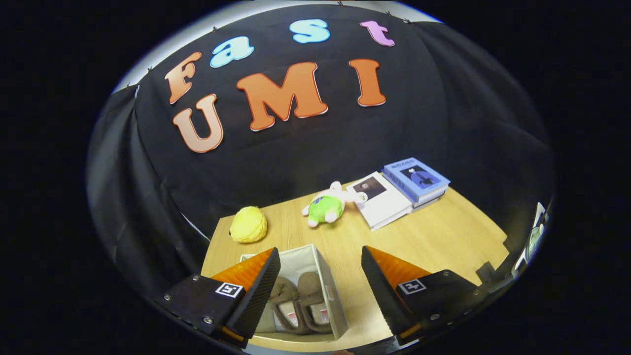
Camera-to-point 402,93 range? Answer: The camera is 632 mm from point 402,93.
Tell me which of point 197,157 and point 442,262 is more distant from the lens. Answer: It's point 197,157.
does point 406,192 sit closer to the lens than point 359,167 does
True or false? Answer: True.
What distance separates point 196,119 from the camera? Answer: 550 mm, roughly.
the camera and point 397,103 more than 1000 mm apart? True or false? Answer: False.
Checking: how far is point 442,262 from point 402,93? Answer: Looks like 862 mm.
Between point 197,157 and point 196,119, what's the distance? Answer: ~233 mm
